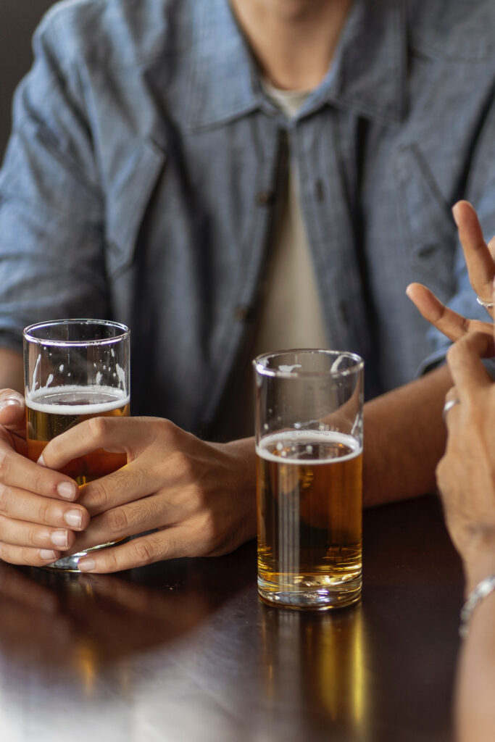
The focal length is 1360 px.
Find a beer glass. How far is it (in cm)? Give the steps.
Pixel: (309, 478)
Opposite edges: (309, 349), (309, 608)
Size in pixels = 608 - 349 = 259 px
Real size ≈ 15.0 cm
Distance = focal length × real size / size in pixels = 1360 × 15.0 / 259 = 78.8 cm
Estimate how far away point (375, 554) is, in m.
0.877
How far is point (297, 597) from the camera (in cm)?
79.8
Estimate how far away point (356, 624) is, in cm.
78.7
